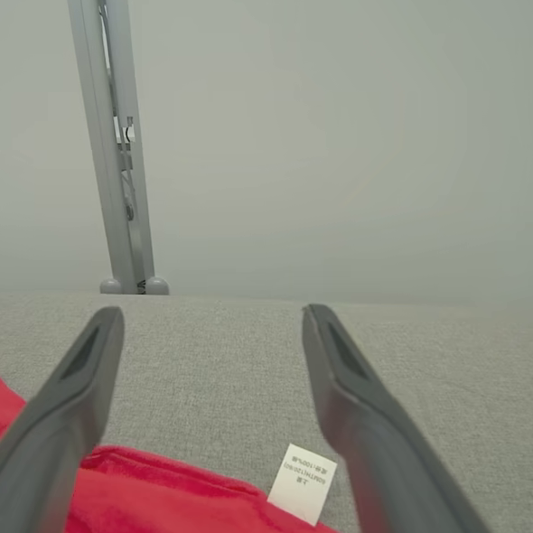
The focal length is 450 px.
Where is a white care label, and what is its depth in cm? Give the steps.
Position in the image: (302, 484)
Edge pixels: (290, 513), (315, 453)
Size in pixels = sqrt((315 - 290)^2 + (513 - 453)^2) = 65 px
True size: about 3.1 cm
Depth = focal length * true size / size in pixels = 450 * 3.1 / 65 = 21.5 cm
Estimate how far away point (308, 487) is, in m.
0.217
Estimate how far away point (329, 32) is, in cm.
55.1
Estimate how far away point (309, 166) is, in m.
0.630
